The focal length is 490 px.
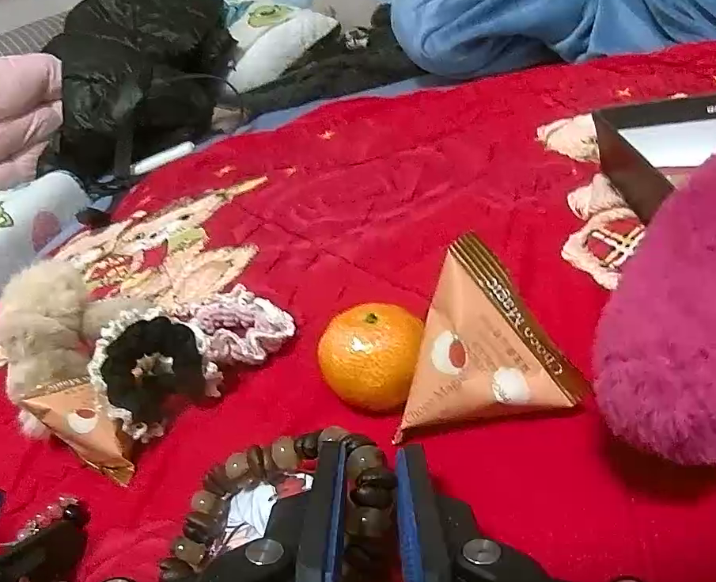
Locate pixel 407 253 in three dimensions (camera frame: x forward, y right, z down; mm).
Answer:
(260, 27, -20)

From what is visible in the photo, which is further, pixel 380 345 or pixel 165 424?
pixel 165 424

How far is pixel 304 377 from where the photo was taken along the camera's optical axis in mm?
196

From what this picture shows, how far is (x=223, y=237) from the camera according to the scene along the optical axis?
0.376 meters

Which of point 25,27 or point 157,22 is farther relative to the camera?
point 25,27

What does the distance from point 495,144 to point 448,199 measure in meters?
0.100

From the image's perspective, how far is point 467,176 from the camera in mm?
327

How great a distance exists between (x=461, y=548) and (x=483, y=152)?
1.083 feet

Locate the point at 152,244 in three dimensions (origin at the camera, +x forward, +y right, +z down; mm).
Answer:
(434, -195, -47)

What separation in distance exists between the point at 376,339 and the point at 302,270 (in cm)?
13.8

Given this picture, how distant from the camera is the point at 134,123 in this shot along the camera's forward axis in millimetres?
856

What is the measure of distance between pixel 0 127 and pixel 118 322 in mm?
1059

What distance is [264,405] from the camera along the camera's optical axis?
0.189 meters

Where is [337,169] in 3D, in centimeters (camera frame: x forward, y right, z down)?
(44.4, -1.9, -11.3)

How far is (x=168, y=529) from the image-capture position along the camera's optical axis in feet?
0.480

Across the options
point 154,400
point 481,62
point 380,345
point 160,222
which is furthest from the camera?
point 481,62

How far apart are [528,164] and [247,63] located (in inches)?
36.70

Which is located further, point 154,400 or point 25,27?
point 25,27

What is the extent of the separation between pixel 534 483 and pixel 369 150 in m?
0.388

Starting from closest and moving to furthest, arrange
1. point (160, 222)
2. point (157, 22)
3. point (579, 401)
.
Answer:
1. point (579, 401)
2. point (160, 222)
3. point (157, 22)

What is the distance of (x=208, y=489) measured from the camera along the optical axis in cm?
13.8

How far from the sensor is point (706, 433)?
7.7 cm

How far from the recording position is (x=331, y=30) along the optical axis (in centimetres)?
112.2
